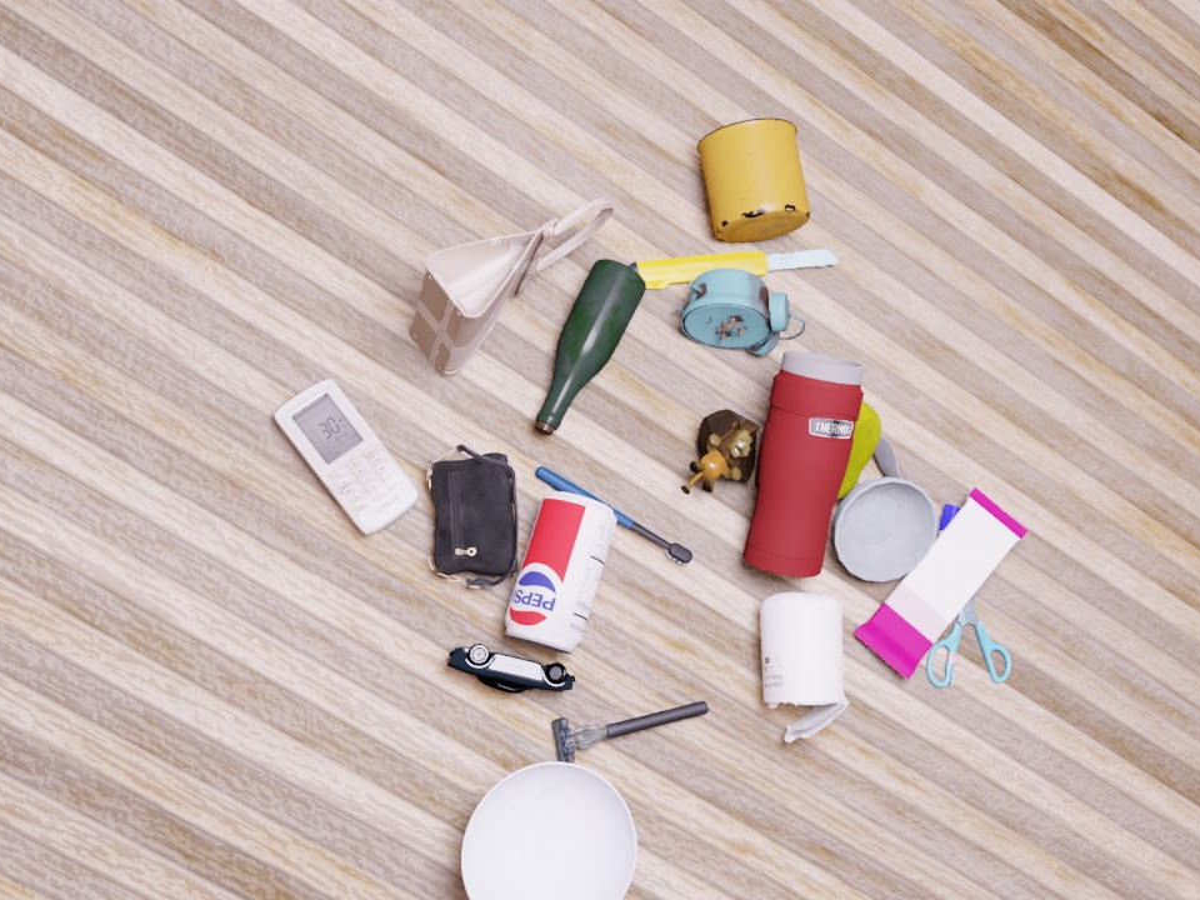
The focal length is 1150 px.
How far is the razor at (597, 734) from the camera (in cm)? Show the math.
Edges: (552, 730), (708, 712)
Physical size parallel to the image plane ≈ 14.3 cm
Size in pixels = √((708 - 552)² + (730 - 712)²) = 157 px
Distance = focal length · physical size / size in pixels = 1150 · 14.3 / 157 = 104.7 cm
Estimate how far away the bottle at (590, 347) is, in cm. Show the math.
Edges: (626, 264), (541, 433)
Physical size parallel to the image plane ≈ 17.7 cm
Size in pixels = √((626 - 541)² + (433 - 264)²) = 189 px
Distance = focal length · physical size / size in pixels = 1150 · 17.7 / 189 = 107.7 cm
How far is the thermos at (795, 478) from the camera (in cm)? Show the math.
Edges: (825, 355), (779, 575)
Physical size parallel to the image plane ≈ 21.1 cm
Size in pixels = √((825 - 779)² + (575 - 355)²) = 225 px
Distance = focal length · physical size / size in pixels = 1150 · 21.1 / 225 = 107.8 cm
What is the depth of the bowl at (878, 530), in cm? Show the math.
Edges: (832, 530), (938, 530)
Physical size parallel to the image plane ≈ 10.4 cm
Size in pixels = 938 - 832 = 106 px
Distance = focal length · physical size / size in pixels = 1150 · 10.4 / 106 = 112.8 cm
